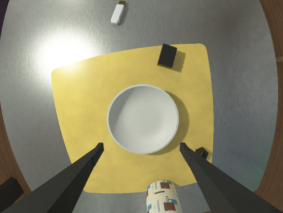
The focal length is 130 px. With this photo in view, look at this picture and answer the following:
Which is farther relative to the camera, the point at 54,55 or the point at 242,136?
the point at 242,136

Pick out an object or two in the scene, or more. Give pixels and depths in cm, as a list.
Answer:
- bowl (142, 118): 22.9 cm
- can (162, 198): 19.7 cm
- block (167, 56): 19.9 cm
- nut (202, 150): 22.9 cm
- plug (117, 13): 19.5 cm

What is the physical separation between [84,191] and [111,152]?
15.4cm

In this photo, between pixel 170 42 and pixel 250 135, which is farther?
pixel 250 135

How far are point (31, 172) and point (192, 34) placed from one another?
0.545m

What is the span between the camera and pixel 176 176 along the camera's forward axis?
0.830 ft

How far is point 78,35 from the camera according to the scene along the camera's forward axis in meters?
0.210

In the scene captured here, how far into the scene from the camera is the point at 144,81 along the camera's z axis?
0.224 metres

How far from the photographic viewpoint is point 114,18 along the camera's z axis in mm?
196

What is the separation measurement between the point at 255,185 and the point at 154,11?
1.887ft

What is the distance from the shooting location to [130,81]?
0.734 ft

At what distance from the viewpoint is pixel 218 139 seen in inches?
9.47

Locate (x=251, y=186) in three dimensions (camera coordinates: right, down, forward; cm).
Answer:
(36.8, 26.6, 26.9)

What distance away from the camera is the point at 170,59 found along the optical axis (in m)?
0.199

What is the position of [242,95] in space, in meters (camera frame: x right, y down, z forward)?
(0.218, -0.025, 0.226)

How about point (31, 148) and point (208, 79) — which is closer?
point (208, 79)

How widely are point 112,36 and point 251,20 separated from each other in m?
0.340

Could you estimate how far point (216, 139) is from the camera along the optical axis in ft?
0.789
